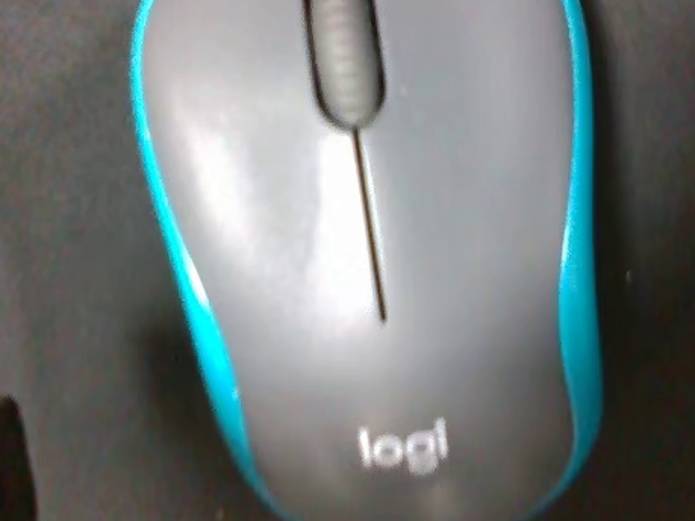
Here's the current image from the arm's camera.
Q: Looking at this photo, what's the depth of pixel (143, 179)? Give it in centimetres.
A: It's 14.5 cm away.
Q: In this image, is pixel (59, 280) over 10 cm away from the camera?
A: yes
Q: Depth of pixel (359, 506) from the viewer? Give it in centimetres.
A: Depth: 12.2 cm.
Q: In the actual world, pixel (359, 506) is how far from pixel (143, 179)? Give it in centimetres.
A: Just about 6.0 cm.
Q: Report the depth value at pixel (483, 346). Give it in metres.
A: I'd estimate 0.114 m.
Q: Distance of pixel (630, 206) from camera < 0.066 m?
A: no
